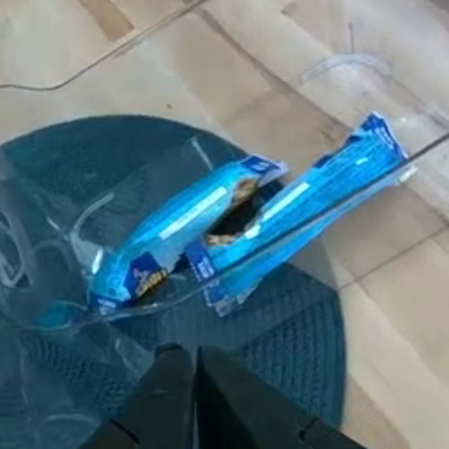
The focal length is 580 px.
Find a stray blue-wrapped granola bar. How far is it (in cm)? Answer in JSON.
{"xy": [350, 174], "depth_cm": 29.9}
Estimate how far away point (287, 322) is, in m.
0.30
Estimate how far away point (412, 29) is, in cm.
36.2
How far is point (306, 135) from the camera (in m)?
0.35
